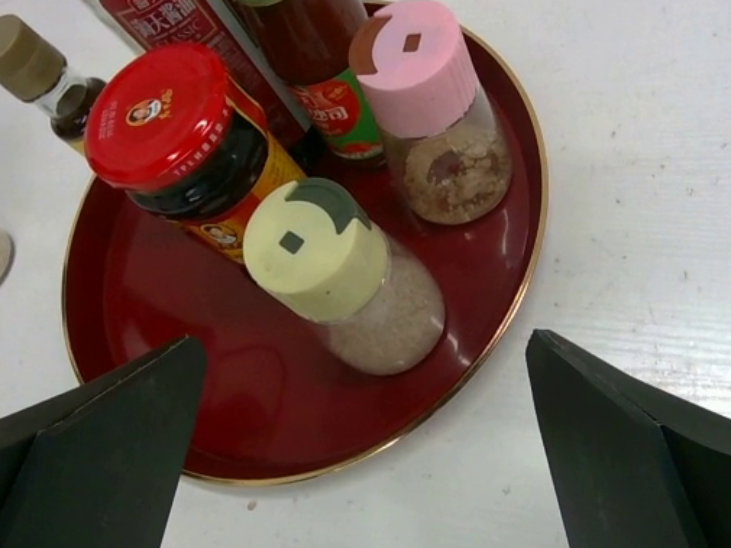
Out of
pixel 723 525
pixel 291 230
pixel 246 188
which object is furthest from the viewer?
pixel 246 188

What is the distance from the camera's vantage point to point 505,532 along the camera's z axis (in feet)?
0.82

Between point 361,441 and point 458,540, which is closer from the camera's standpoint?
point 458,540

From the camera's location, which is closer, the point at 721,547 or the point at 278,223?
the point at 721,547

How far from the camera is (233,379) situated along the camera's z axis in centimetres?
32.2

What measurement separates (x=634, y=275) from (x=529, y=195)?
0.07 metres

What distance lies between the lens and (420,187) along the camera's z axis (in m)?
0.28

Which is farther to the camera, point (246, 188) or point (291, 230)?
point (246, 188)

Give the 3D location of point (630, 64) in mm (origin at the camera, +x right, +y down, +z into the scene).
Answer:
(148, -118, 312)

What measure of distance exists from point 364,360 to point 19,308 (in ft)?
0.92

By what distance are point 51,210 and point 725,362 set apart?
17.71 inches

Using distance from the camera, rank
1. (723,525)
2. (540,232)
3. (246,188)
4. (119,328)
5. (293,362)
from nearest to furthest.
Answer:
(723,525) < (246,188) < (540,232) < (293,362) < (119,328)

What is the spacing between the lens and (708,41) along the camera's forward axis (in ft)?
0.99

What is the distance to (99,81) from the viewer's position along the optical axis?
28.1cm

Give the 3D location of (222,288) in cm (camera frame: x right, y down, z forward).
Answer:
(-8.7, 0.9, 34.9)

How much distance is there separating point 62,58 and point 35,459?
24.3 centimetres

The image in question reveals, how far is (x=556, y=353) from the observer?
4.84 inches

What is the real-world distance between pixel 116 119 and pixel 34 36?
68 millimetres

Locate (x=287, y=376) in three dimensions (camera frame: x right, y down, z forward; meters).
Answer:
(-0.042, 0.056, 0.311)

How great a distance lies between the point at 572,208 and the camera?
29.3 centimetres

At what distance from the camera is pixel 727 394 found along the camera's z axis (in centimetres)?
23.8

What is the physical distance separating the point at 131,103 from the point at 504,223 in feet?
0.61

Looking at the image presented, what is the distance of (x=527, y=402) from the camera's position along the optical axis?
26.6 centimetres
